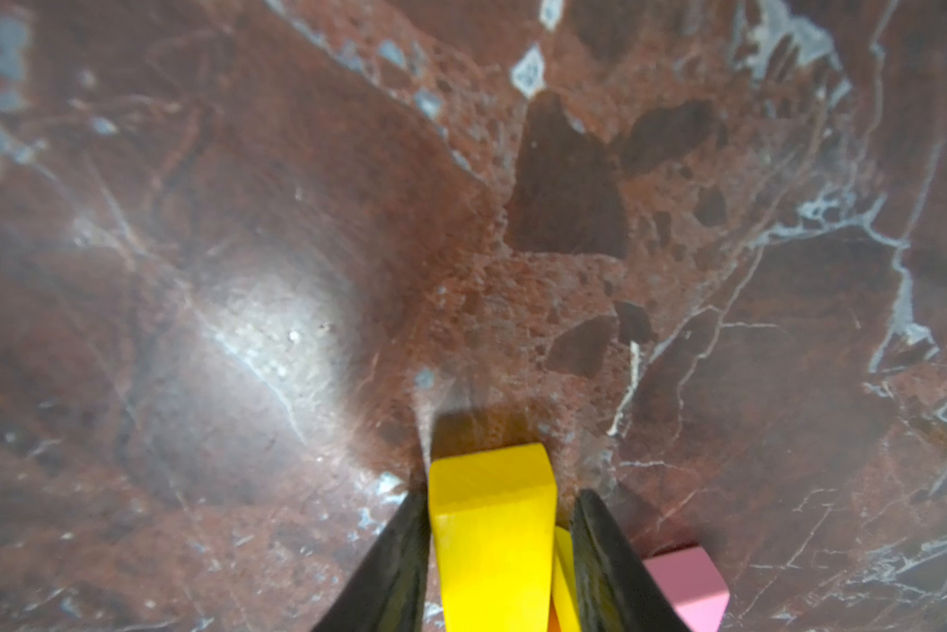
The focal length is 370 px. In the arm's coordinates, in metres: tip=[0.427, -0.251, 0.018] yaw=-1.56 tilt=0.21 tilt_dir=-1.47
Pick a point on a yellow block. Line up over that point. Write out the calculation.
Yellow block: pixel (491, 491)
Spot straight below the gripper: (503, 510)
Offset right in the picture ≈ -0.004 m
Offset up in the picture ≈ 0.015 m
Picture right, in the arm's axes = (cos(yaw), sin(yaw)) = (cos(-1.56), sin(-1.56)) = (0.011, -1.000)
Picture up, in the arm's axes = (-sin(yaw), cos(yaw)) = (1.000, 0.011)
Move = offset right × picture right + offset up × picture up = -0.004 × (0.011, -1.000) + 0.015 × (1.000, 0.011) = (0.015, 0.004) m
Goal = tip + move = (0.427, -0.251) + (0.015, 0.004) = (0.442, -0.247) m
Length of the move = √(0.015² + 0.004²) = 0.016 m
Lined up before the move (within 0.02 m)? 0.016 < 0.02, so yes
